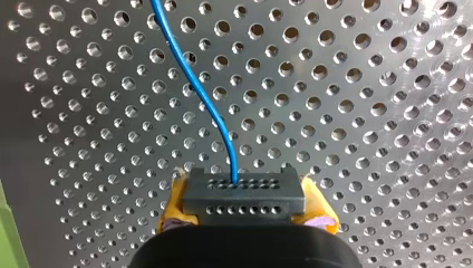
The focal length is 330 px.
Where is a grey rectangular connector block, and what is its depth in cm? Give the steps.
Pixel: (260, 201)
Opposite edges: (183, 197), (303, 196)
Apparent size = √((303 − 183)² + (197 − 196)²) = 120 px
True size ≈ 4.3 cm
Depth = focal length × true size ÷ apparent size = 330 × 4.3 ÷ 120 = 11.8 cm
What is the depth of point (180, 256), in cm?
8.3
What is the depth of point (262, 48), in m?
0.20
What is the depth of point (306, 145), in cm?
23.0
